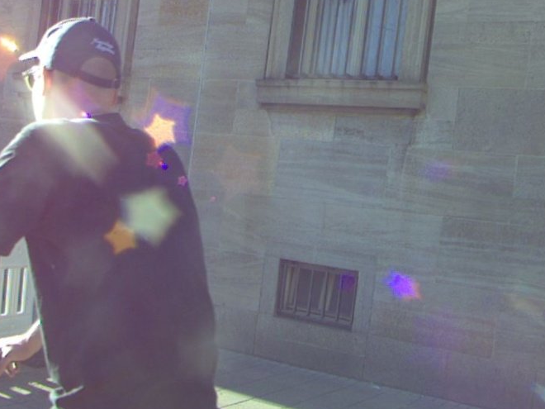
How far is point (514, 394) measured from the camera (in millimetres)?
6619

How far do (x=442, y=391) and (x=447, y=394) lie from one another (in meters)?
0.05

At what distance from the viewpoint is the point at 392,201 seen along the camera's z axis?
7.25 m

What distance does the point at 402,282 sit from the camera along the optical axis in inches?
282

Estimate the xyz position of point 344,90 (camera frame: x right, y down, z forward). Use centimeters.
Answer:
(65, -99, 744)

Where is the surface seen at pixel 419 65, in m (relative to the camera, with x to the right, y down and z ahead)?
(1.28, -1.16, 7.19)

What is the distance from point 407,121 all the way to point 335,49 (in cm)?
104

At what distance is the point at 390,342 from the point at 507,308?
105 cm

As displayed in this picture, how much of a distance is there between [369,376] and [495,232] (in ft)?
5.28

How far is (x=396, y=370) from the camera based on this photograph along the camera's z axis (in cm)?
712

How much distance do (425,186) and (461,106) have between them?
717 millimetres

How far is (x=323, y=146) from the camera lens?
7.66 m

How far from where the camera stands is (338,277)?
25.5 feet

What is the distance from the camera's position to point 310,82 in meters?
7.66

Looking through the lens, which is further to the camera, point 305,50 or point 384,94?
point 305,50

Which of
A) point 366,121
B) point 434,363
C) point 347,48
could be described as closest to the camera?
point 434,363

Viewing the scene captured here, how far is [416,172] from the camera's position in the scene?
23.6 feet

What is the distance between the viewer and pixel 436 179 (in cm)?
709

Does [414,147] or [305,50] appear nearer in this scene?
[414,147]

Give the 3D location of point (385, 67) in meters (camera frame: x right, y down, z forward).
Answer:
(1.06, -1.23, 7.70)

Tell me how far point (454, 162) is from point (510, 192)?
539 mm

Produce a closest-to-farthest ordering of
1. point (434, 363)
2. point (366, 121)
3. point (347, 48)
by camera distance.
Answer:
point (434, 363), point (366, 121), point (347, 48)
